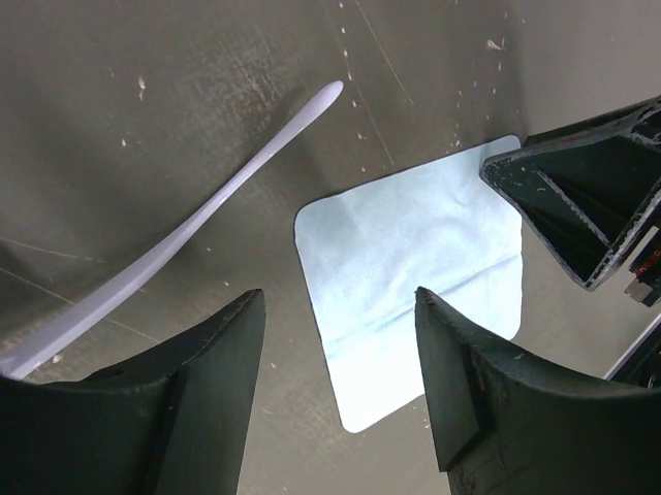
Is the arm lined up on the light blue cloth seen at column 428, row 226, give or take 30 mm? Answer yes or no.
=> no
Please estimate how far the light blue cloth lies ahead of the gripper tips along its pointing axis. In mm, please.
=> 62
